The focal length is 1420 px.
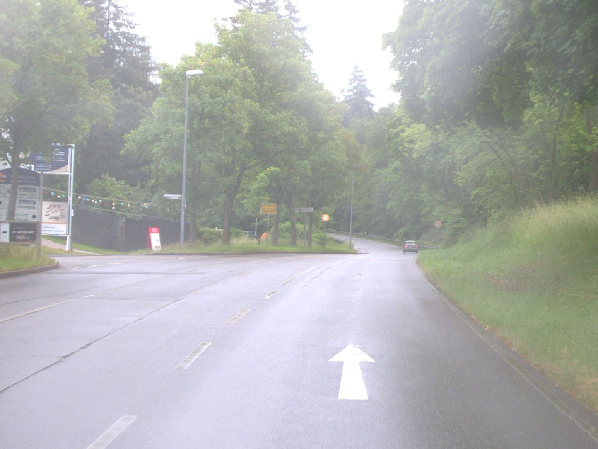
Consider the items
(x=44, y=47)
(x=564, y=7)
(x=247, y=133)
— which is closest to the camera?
(x=564, y=7)

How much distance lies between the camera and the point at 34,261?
1471 inches

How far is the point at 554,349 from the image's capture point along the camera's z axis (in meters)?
15.7

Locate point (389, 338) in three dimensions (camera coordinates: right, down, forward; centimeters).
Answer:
(112, 141, 1762)

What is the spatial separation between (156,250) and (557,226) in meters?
26.1

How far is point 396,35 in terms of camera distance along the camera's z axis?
3371 centimetres

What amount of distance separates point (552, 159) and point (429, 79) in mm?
32721

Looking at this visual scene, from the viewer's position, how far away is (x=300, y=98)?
7947 cm

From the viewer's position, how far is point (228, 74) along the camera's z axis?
7148 cm

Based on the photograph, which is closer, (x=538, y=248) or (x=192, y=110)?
(x=538, y=248)

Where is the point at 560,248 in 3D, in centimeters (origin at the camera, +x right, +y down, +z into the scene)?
(754, 69, 4078)

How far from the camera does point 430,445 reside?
943 cm

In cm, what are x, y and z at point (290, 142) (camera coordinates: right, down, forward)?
(-46, -442, 7721)

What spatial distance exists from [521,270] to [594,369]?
1046 inches

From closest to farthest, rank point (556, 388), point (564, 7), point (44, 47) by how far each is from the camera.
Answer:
1. point (556, 388)
2. point (564, 7)
3. point (44, 47)

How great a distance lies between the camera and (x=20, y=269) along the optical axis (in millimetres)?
34460

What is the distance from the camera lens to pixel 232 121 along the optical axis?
2784 inches

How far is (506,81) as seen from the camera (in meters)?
35.0

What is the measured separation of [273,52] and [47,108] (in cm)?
3964

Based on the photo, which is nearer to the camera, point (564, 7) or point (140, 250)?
point (564, 7)

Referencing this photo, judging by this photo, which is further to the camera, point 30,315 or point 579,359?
point 30,315

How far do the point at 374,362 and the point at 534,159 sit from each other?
1927 inches

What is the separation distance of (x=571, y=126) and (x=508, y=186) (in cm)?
756
